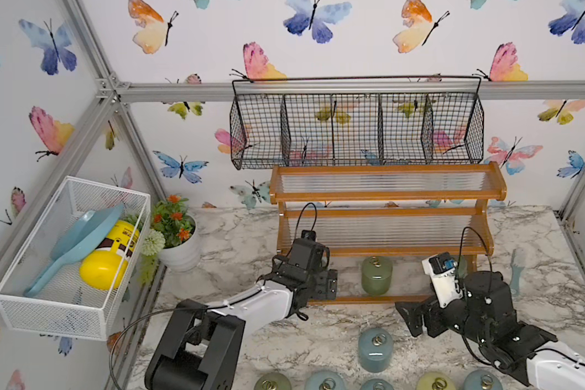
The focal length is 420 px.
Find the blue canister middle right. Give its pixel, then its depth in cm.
(375, 344), 87.3 cm
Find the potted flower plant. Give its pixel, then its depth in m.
(173, 237), 1.031 m
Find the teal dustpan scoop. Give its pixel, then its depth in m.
(105, 218), 0.710 m
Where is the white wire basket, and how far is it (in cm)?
(74, 277), 70.6 cm
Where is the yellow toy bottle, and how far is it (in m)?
(104, 269), 0.710 m
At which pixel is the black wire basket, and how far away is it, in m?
(285, 129), 1.008 m
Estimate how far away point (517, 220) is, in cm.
122.6
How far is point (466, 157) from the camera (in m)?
0.993
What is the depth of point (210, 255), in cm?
114.3
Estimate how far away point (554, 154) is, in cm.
112.1
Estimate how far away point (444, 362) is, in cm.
94.4
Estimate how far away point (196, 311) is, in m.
0.538
